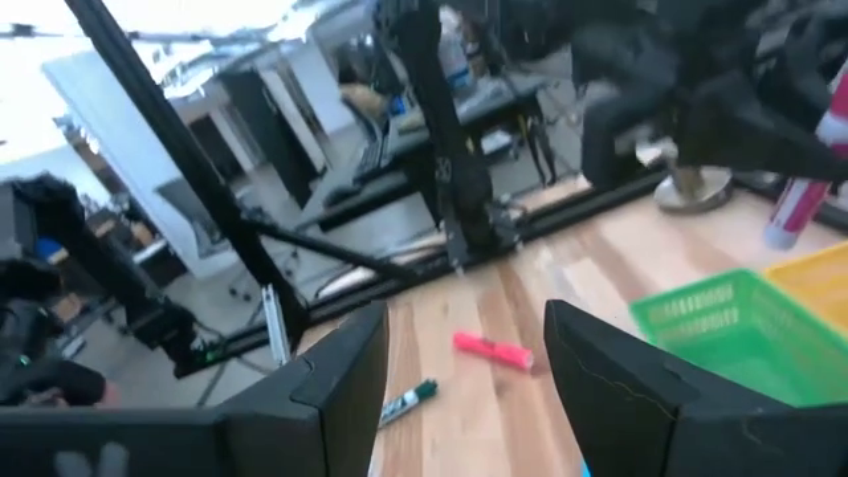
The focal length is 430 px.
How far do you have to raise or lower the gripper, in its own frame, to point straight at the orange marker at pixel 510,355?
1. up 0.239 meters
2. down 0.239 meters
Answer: 2
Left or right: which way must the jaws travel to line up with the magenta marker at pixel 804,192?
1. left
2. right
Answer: 2
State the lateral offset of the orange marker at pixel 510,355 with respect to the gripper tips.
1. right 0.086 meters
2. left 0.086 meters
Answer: 1
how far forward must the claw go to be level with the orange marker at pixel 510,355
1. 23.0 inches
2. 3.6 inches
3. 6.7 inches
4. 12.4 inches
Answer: 4
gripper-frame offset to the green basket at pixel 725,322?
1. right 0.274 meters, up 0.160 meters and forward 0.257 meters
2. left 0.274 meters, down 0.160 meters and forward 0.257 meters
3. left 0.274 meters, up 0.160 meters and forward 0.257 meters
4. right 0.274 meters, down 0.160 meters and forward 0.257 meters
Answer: 4
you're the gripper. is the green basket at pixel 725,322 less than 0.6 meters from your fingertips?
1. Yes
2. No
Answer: 1
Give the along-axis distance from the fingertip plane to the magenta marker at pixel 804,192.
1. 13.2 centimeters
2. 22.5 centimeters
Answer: 1
